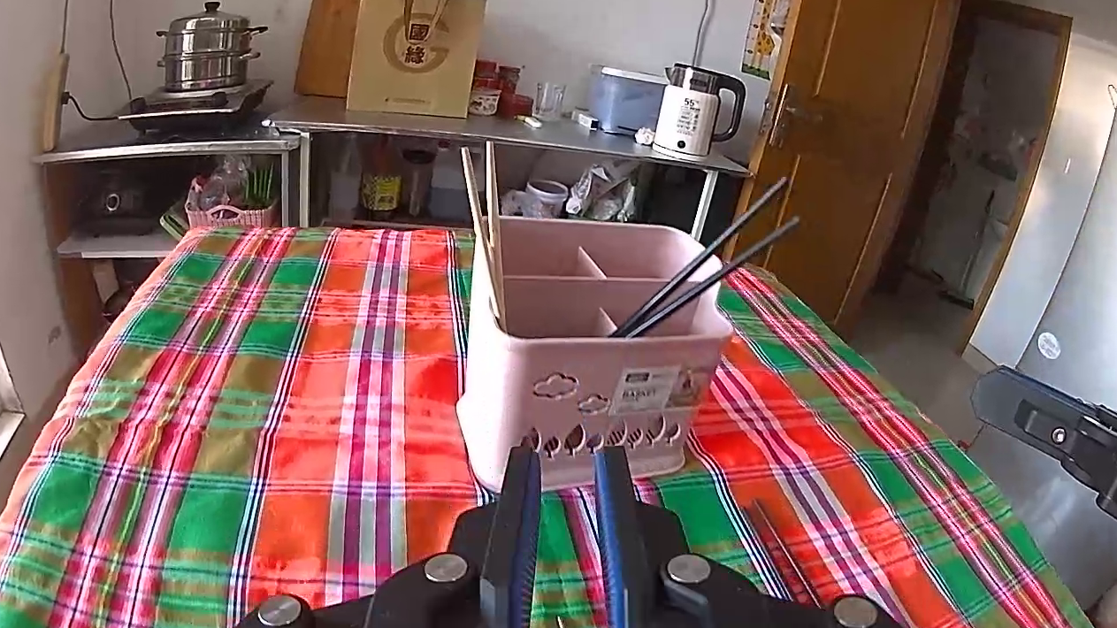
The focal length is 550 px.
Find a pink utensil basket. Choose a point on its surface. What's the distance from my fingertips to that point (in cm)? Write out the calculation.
Where the fingertips would meet: pixel (572, 464), depth: about 13.1 cm
Pink utensil basket: pixel (562, 387), depth: about 29.3 cm
Ahead = object depth - fingertip depth = 29.3 - 13.1 = 16.2 cm
Right of the fingertips: about -0.6 cm
Down from the fingertips: about 0.1 cm
Total distance = sqrt(ahead^2 + right^2 + down^2) = sqrt(16.2^2 + (-0.6)^2 + 0.1^2) = 16.2 cm
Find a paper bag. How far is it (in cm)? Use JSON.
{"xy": [414, 43], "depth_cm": 114.1}
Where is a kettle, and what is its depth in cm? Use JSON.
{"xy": [684, 132], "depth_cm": 126.1}
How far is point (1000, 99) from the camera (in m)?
2.554
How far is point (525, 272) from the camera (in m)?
0.343
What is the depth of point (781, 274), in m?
1.626
